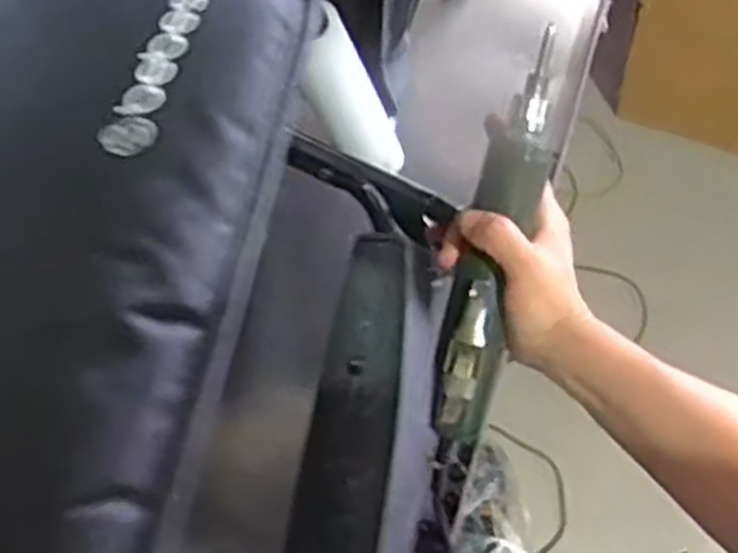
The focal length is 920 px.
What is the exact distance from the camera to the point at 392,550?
0.452 meters

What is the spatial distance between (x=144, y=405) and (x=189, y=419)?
0.045 feet

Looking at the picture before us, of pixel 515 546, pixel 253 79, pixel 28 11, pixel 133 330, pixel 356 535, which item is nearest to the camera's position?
pixel 133 330

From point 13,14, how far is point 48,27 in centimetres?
2.4

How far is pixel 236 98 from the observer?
33.4 cm

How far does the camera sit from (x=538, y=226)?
541 mm

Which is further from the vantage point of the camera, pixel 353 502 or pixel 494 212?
pixel 494 212

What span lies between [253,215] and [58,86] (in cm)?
10.3

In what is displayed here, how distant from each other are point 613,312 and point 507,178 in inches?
47.22

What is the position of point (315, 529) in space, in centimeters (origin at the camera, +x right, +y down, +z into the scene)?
(-2.4, 12.1, 45.9)

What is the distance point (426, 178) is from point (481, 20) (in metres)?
0.212

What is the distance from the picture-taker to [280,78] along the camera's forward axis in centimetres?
33.7

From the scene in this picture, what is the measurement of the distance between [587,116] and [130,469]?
1640 mm

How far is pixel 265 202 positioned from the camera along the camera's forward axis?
31.2 cm

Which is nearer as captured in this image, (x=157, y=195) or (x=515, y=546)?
(x=157, y=195)

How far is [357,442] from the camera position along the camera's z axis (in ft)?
1.564

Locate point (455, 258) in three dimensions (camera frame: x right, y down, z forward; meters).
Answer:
(0.053, -0.011, 0.559)

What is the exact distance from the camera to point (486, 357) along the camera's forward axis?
53.8 cm

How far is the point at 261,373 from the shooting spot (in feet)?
2.673

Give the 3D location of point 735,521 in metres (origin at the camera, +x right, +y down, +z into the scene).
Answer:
(0.190, 0.127, 0.462)

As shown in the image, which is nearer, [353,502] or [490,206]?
[353,502]

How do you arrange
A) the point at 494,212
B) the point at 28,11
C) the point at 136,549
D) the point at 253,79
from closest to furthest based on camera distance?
the point at 136,549 → the point at 253,79 → the point at 28,11 → the point at 494,212

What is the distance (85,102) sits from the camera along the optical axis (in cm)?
34.9
